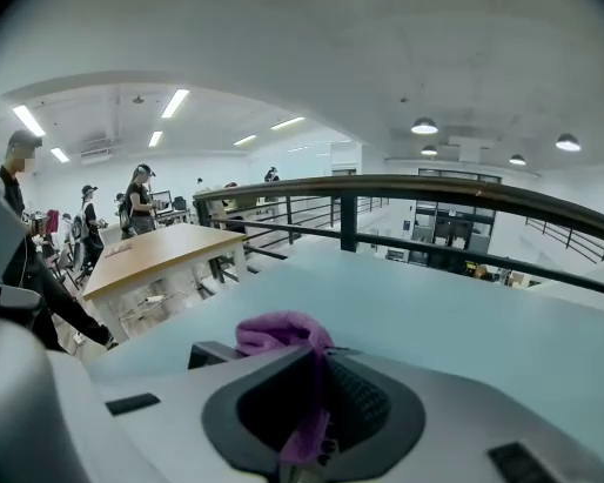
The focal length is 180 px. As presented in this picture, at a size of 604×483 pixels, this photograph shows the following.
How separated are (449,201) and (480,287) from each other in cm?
27.0

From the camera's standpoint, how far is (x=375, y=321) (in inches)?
11.23

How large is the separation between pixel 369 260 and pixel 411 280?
0.507 feet

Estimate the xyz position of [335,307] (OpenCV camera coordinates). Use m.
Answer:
(0.067, 0.134, 0.340)

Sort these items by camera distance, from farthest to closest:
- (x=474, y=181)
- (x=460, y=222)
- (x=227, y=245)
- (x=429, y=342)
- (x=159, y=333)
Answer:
(x=460, y=222) > (x=227, y=245) > (x=474, y=181) > (x=159, y=333) > (x=429, y=342)

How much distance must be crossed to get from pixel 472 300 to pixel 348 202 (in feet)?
1.72

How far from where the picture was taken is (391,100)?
9.772 ft

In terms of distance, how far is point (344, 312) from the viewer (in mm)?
323

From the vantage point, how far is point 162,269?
666mm

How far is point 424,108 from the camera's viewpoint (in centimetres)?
298.7

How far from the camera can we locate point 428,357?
19.0cm

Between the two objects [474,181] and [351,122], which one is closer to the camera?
[474,181]

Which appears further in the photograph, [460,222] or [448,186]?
[460,222]

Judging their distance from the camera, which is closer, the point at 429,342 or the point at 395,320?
the point at 429,342

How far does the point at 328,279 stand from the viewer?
44.9 centimetres

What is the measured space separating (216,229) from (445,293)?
4.159ft

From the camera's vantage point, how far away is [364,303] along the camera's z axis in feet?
1.11

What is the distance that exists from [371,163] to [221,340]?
19.153 feet

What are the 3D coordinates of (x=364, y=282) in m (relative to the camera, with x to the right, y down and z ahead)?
(0.157, 0.102, 0.417)

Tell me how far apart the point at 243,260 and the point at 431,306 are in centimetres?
95.5

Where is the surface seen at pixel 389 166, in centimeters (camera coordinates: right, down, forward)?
(308.6, -276.7, 574.6)

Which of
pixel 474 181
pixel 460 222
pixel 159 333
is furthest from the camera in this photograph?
pixel 460 222

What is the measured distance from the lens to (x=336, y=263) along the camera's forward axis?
535mm
